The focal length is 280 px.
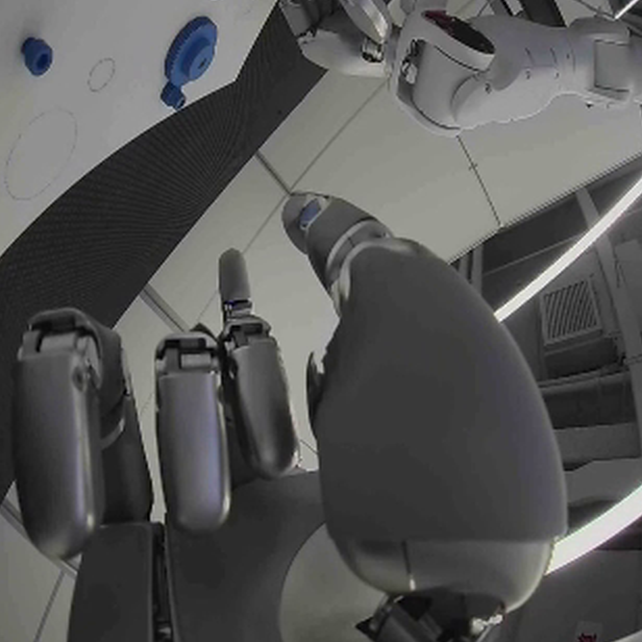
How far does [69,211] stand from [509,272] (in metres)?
3.865

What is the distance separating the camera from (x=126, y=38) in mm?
131

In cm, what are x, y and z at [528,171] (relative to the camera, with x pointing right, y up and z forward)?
(115.6, 65.1, 123.3)

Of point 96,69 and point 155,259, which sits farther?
point 155,259

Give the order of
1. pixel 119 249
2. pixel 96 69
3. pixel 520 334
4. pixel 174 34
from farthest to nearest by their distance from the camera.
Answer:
pixel 520 334 → pixel 119 249 → pixel 174 34 → pixel 96 69

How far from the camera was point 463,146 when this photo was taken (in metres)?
1.270

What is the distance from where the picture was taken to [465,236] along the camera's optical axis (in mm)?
1431

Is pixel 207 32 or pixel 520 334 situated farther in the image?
pixel 520 334

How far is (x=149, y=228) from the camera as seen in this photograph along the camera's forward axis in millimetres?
497

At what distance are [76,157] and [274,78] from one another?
1.660ft

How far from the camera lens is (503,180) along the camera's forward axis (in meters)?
1.286

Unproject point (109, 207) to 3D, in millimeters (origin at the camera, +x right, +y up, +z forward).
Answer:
(-273, 117, 290)

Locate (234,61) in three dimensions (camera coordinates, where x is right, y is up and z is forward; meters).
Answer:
(-0.118, 0.290, 0.316)

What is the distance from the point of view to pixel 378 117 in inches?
52.42

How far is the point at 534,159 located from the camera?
1.198 meters

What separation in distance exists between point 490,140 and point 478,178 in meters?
0.182

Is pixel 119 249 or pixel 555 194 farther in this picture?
pixel 555 194

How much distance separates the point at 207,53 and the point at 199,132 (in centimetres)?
22.7

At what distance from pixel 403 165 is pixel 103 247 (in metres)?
1.395

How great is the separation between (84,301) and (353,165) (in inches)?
51.75

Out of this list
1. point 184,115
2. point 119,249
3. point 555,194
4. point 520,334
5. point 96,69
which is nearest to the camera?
point 96,69

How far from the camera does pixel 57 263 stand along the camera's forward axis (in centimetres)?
23.7

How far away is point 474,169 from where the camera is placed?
130.1cm
